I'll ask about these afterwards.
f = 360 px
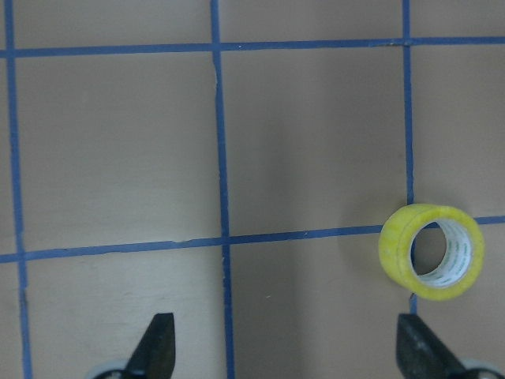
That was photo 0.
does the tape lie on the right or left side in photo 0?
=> right
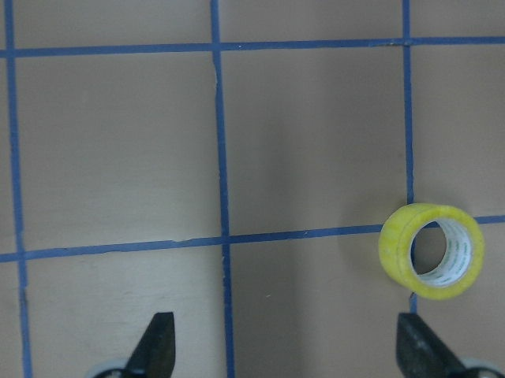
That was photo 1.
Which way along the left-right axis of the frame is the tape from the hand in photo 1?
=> right
